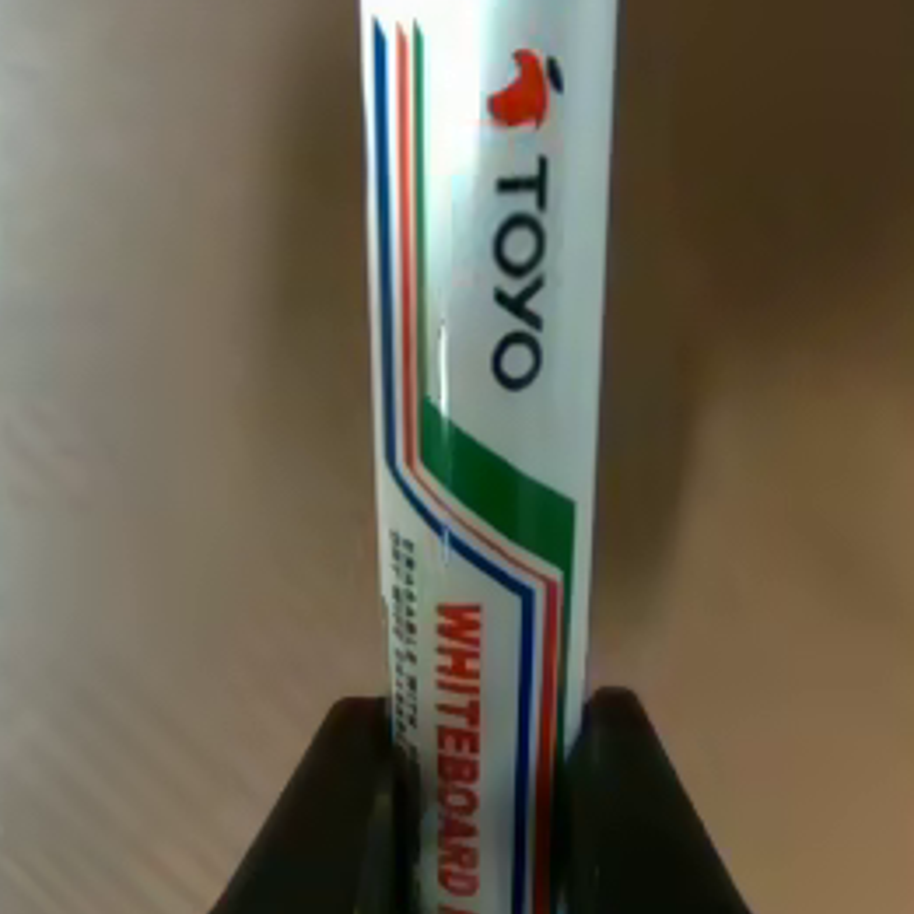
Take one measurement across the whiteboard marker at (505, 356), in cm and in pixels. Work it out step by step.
True size ~ 1.4 cm
Edges: (371, 353), (599, 359)
Apparent size = sqrt((599 - 371)**2 + (359 - 353)**2) = 228 px
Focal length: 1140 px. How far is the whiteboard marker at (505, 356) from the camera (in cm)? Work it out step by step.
Distance = focal length * true size / apparent size = 1140 * 1.4 / 228 = 7.0 cm
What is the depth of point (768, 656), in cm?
13.6
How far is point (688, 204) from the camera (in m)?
0.110
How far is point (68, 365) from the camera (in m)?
0.107
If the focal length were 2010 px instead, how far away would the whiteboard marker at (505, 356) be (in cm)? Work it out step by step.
Distance = focal length * true size / apparent size = 2010 * 1.4 / 228 = 12.3 cm
